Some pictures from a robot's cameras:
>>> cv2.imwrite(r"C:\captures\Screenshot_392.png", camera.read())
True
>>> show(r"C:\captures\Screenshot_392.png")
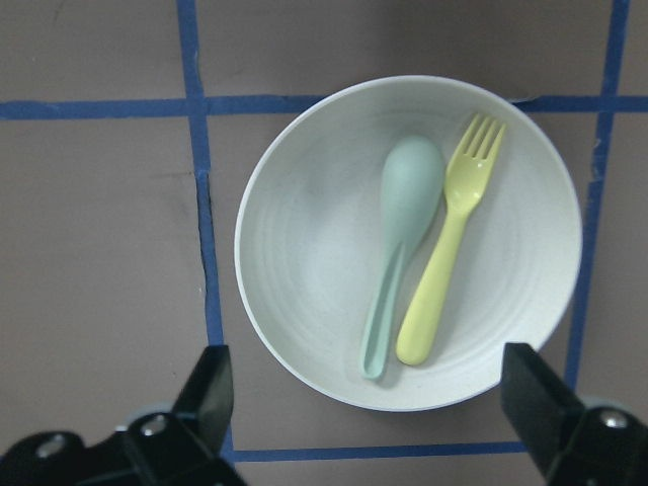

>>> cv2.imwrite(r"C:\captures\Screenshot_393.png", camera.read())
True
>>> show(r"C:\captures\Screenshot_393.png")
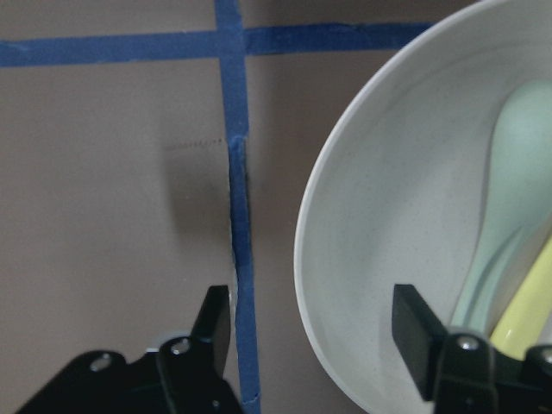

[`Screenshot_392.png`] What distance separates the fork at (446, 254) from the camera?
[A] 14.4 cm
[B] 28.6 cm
B

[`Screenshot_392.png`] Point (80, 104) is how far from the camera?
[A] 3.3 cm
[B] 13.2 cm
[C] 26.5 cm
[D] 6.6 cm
C

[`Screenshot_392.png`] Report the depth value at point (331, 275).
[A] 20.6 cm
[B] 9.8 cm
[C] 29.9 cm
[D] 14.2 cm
C

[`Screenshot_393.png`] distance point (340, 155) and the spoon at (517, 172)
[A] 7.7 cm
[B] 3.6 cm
A

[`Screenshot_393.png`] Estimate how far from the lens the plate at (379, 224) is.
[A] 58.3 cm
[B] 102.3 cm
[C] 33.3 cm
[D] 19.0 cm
D

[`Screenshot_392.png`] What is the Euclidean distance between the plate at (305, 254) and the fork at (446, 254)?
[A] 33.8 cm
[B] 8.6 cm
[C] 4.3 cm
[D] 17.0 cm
B

